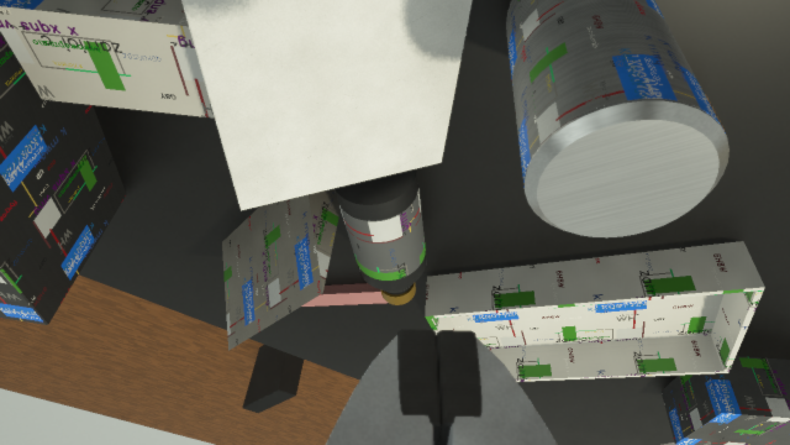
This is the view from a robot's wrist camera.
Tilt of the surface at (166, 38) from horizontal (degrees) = 0°
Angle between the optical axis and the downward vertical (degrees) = 51°
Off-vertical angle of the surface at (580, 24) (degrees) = 0°
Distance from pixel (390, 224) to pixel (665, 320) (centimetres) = 31.5 cm
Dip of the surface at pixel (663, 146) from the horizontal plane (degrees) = 0°
